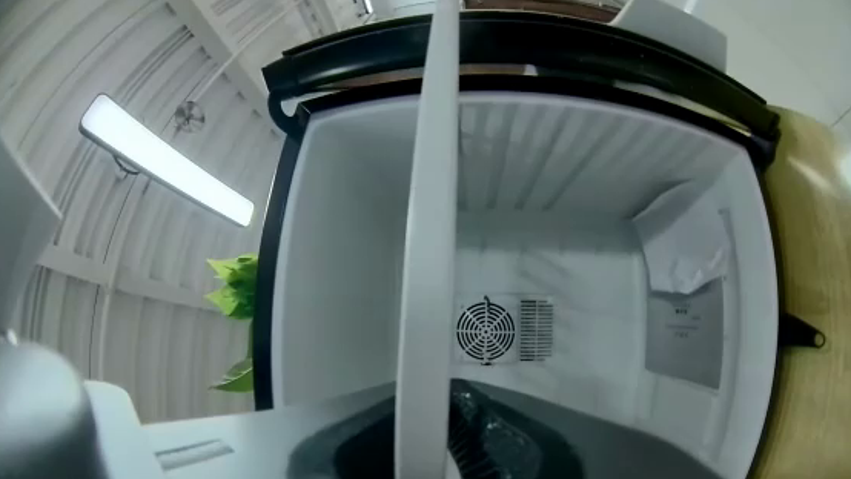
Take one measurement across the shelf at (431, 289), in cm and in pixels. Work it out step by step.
Actual size ~ 1.5 cm
Edges: (403, 288), (453, 290)
Size in the image = sqrt((453 - 403)**2 + (290 - 288)**2) = 50 px
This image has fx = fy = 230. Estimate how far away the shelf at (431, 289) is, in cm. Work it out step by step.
Distance from the camera = focal length * actual size / size in the image = 230 * 1.5 / 50 = 6.9 cm
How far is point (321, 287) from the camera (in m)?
0.17
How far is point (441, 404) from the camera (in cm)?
6.4
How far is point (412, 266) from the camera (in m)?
0.07
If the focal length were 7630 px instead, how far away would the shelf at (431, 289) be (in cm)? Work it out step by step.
Distance from the camera = focal length * actual size / size in the image = 7630 * 1.5 / 50 = 228.9 cm
